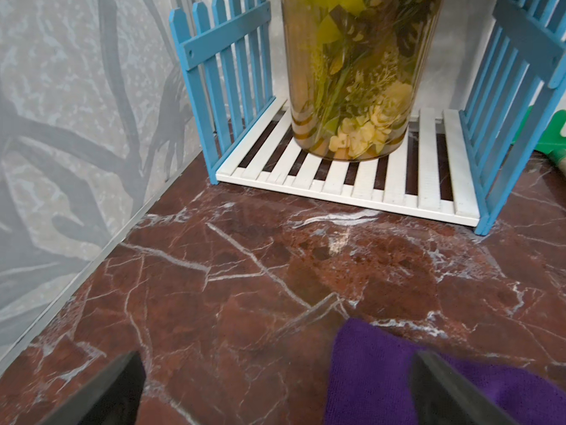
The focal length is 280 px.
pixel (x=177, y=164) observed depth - 45.7cm.
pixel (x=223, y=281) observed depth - 24.7cm.
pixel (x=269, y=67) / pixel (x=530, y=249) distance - 37.9cm.
